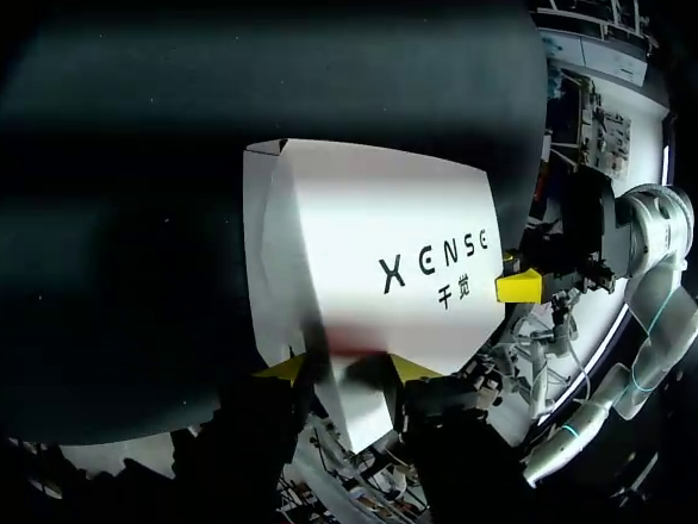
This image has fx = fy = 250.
Question: Does point 473,113 fall at a range of less than 49 centimeters from the camera?
A: No
B: Yes
Answer: B

Question: depth of point 323,91
A: 12.5 centimeters
B: 23.2 centimeters
Answer: A

Question: What margin of depth does point 473,163 have over point 310,334?
A: 9.4 centimeters
B: 16.3 centimeters
Answer: B

Question: depth of point 379,83
A: 3.9 centimeters
B: 14.3 centimeters
C: 7.5 centimeters
D: 27.4 centimeters
Answer: B

Question: Estimate depth: the box at 372,270.
A: 6.3 centimeters
B: 9.8 centimeters
C: 15.2 centimeters
D: 23.6 centimeters
Answer: B

